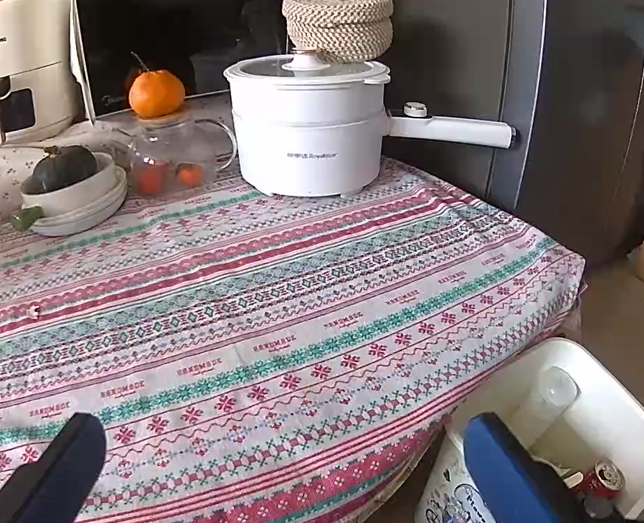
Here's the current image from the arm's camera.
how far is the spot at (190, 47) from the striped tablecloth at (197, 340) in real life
49.0 centimeters.
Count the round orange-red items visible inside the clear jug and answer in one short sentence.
There are two round orange-red items inside the jug.
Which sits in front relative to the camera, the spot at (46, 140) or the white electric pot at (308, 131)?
The white electric pot at (308, 131).
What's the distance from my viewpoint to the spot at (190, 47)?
60.8 centimeters.
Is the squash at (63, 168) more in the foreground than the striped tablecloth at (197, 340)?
No.
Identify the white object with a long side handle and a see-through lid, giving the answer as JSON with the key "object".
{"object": "electric cooking pot"}
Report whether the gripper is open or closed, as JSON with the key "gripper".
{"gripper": "open"}
